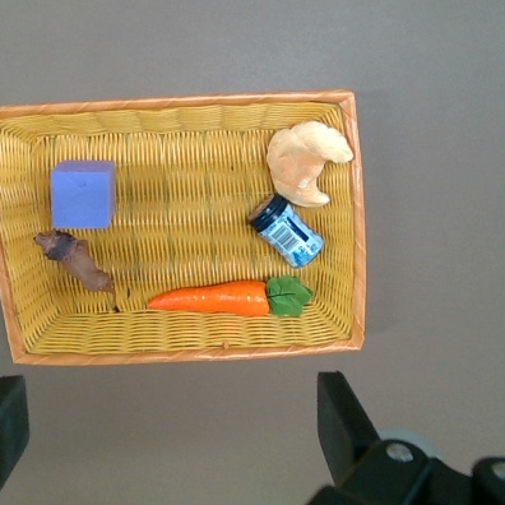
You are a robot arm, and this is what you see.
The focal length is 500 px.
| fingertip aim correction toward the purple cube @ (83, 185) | Left 4 inches, up 1 inch |
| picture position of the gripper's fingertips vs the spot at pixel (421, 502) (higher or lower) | Higher |
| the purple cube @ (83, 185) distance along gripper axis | 14 inches |
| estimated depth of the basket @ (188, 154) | 22 inches |
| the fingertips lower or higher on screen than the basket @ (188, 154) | Lower |
